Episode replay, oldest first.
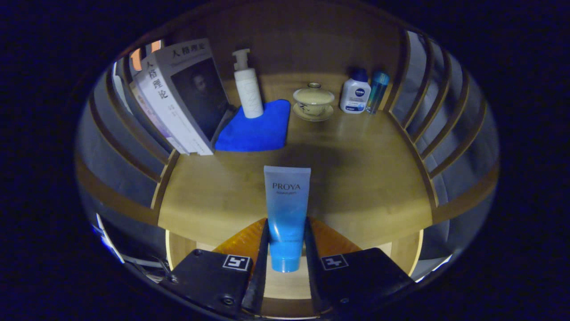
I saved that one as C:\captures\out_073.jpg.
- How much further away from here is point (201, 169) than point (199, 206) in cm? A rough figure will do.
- 4 cm
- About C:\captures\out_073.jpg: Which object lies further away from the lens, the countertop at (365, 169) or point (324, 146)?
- Point (324, 146)
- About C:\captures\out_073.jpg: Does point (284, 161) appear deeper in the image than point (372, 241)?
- Yep
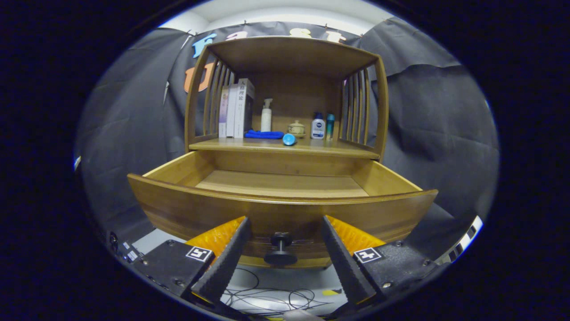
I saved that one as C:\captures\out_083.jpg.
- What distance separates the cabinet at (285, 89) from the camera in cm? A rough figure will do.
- 60 cm
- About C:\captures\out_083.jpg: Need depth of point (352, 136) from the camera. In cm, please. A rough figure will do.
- 52 cm
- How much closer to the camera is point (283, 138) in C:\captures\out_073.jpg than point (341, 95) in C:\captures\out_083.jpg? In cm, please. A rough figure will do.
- 34 cm
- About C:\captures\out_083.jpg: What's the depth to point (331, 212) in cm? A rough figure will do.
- 13 cm
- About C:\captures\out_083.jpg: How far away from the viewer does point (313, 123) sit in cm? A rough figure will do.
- 62 cm
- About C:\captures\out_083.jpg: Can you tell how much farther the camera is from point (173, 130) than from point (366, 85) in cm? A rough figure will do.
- 47 cm
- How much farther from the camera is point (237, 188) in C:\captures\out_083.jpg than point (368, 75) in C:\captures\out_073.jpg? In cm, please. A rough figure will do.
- 12 cm
